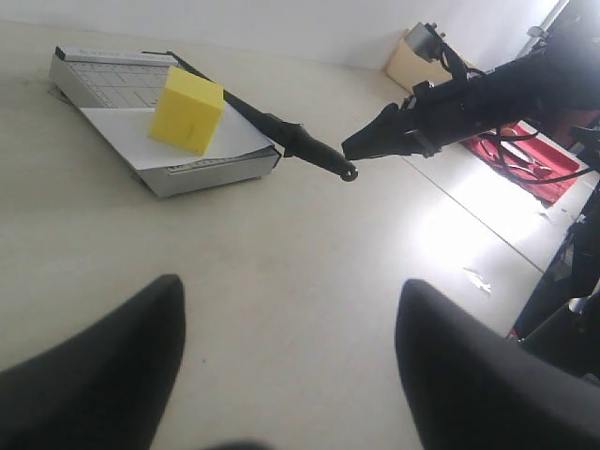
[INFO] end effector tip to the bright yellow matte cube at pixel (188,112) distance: 37.2 centimeters
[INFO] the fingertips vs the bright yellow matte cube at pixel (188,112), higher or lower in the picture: lower
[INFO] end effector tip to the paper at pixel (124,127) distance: 40.0 centimeters
